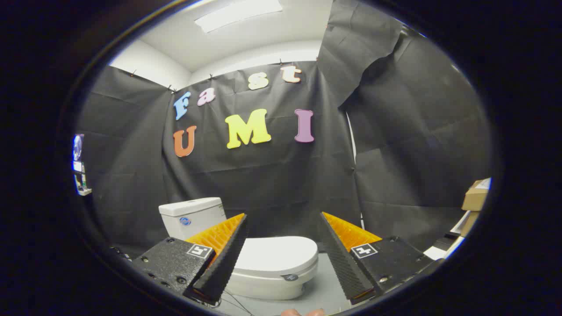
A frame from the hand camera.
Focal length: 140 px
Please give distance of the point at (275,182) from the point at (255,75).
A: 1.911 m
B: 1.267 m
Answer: B
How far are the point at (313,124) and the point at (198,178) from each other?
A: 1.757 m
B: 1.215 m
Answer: B
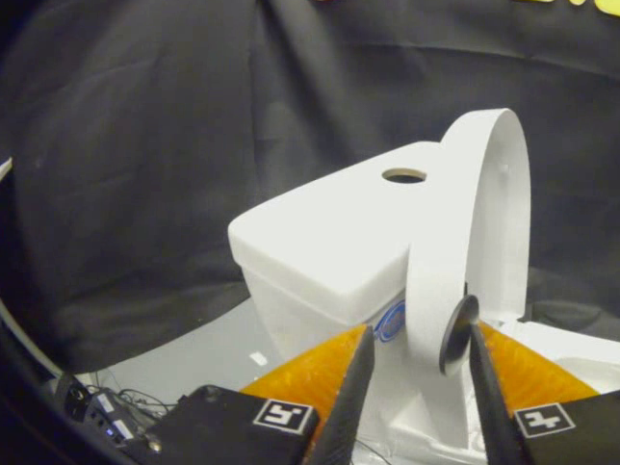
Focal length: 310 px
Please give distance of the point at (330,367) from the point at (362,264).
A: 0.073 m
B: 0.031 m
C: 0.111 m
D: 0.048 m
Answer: A
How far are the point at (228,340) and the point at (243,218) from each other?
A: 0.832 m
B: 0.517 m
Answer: A
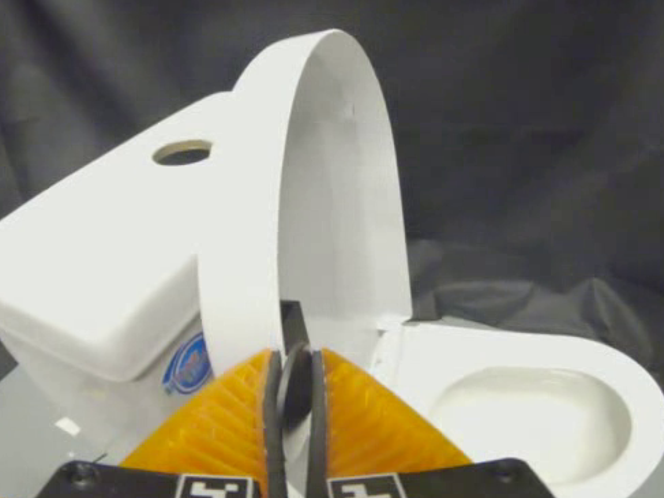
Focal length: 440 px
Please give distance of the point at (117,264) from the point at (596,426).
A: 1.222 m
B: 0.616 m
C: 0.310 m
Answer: B
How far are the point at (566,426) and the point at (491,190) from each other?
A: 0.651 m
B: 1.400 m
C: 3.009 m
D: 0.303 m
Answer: A
